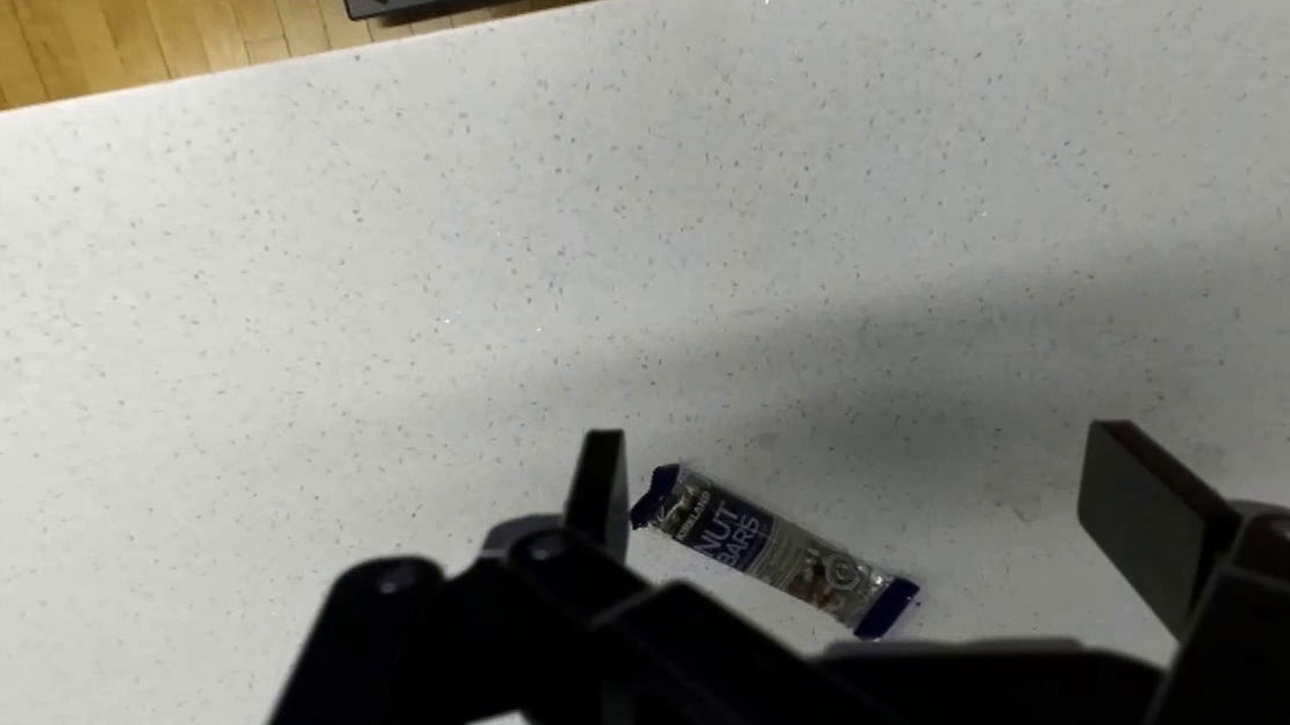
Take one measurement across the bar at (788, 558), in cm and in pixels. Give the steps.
Actual span ~ 15.9 cm
Endpoints: (648, 490), (901, 613)
Span in pixels = sqrt((901 - 648)**2 + (613 - 490)**2) = 281 px
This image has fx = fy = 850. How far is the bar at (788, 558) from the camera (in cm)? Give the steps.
Depth = focal length * actual span / span in pixels = 850 * 15.9 / 281 = 48.1 cm
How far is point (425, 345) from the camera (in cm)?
43.6
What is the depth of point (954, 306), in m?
0.441
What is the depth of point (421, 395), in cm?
44.3
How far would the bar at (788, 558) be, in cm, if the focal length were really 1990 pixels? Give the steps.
Depth = focal length * actual span / span in pixels = 1990 * 15.9 / 281 = 112.6 cm
